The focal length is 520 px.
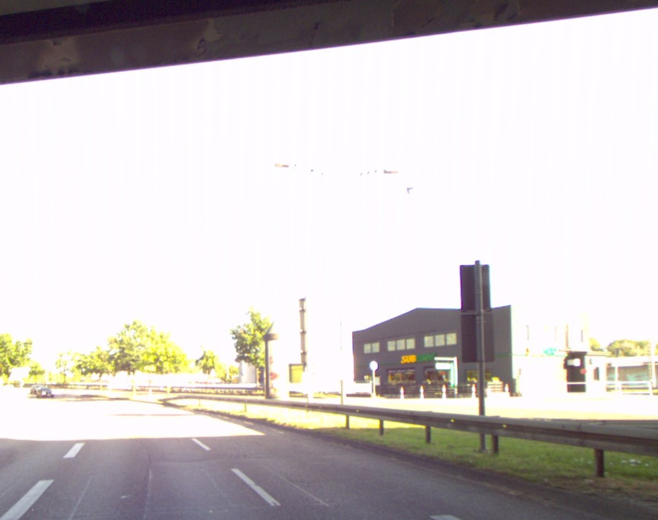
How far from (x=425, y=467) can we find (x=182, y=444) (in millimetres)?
7040

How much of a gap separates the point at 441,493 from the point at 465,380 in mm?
43126

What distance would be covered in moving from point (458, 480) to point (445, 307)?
44078mm

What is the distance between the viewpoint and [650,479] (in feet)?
27.0

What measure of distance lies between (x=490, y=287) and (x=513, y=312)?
37988mm

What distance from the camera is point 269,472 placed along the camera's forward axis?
9.14 m

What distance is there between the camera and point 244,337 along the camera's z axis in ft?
181

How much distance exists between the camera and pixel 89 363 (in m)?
64.1

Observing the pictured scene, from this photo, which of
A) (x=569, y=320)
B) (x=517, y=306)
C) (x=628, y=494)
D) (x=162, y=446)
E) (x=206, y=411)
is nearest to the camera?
(x=628, y=494)

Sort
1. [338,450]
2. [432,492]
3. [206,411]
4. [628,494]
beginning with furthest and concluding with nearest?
[206,411] → [338,450] → [432,492] → [628,494]

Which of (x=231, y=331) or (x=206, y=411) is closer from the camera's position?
(x=206, y=411)

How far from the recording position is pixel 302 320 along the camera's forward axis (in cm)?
2483

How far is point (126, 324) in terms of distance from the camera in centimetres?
5793

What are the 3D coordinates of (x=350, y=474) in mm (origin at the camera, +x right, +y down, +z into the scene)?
(414, 3710, 9071)

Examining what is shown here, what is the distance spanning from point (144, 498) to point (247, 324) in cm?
4785

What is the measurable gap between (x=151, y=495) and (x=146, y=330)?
53.0 meters

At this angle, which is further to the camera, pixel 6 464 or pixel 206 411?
pixel 206 411

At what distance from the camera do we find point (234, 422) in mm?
21008

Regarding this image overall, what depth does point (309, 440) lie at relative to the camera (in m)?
14.2

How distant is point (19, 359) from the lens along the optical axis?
47.4m

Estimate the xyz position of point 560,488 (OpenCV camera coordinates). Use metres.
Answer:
(2.90, 2.96, 7.30)

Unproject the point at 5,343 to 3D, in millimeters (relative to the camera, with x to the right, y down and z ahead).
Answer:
(-33846, 7714, 48346)
